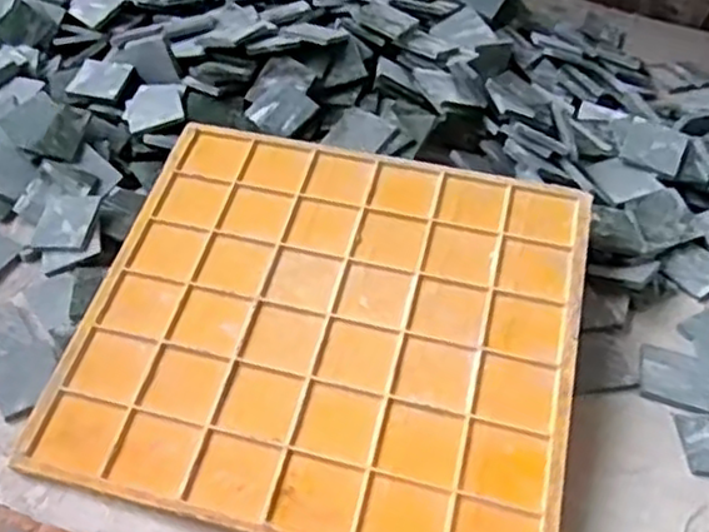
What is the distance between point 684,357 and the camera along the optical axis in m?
0.604

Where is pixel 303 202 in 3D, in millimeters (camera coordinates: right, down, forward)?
(-40, -48, 612)

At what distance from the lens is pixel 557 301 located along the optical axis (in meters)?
0.564

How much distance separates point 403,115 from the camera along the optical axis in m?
0.678

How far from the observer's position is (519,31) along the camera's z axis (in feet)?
2.754

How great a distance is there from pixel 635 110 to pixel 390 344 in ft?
1.210

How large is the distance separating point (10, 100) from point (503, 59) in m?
0.454

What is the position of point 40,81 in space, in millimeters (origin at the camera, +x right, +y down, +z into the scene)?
(-274, -161, 683)

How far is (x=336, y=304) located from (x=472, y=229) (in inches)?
4.66

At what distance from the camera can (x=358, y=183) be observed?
62.6cm

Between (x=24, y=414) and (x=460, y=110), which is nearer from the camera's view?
(x=24, y=414)

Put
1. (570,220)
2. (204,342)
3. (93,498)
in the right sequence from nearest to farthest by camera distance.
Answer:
(93,498) → (204,342) → (570,220)

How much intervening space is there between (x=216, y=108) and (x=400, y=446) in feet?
1.115

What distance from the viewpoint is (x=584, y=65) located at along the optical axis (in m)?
0.810

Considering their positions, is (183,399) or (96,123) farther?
(96,123)

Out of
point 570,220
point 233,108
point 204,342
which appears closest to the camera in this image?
point 204,342

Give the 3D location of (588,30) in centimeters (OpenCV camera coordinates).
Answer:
(25.9, -26.3, 94.1)

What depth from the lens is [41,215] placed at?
611mm

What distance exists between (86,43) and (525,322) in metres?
0.495

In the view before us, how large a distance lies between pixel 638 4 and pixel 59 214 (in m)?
0.758

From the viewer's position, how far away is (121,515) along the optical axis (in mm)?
469

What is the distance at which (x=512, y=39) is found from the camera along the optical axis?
0.798 m

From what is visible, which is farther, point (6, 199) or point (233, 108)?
point (233, 108)
